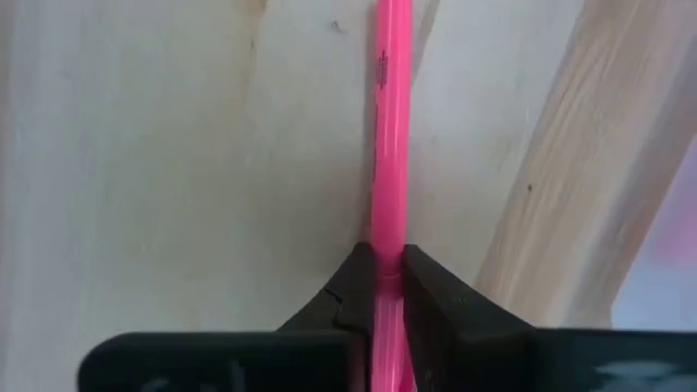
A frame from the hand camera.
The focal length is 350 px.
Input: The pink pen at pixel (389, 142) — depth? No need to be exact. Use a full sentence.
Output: Measured from the camera, the pink pen at pixel (389, 142) is 10 cm away.
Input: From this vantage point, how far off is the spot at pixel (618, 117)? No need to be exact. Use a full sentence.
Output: From the lens, the spot at pixel (618, 117) is about 11 cm away.
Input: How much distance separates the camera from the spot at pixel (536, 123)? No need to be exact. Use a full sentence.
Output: In this image, the depth of the spot at pixel (536, 123) is roughly 11 cm.
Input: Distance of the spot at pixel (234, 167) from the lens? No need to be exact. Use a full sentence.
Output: As far as I can tell, the spot at pixel (234, 167) is 9 cm from the camera.
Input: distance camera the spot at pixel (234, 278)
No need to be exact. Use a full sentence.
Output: The spot at pixel (234, 278) sits 10 cm from the camera.
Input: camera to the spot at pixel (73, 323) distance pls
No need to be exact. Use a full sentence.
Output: The camera's distance to the spot at pixel (73, 323) comes out to 10 cm.
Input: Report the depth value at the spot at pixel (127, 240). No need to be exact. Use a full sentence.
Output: In this image, the depth of the spot at pixel (127, 240) is roughly 9 cm.
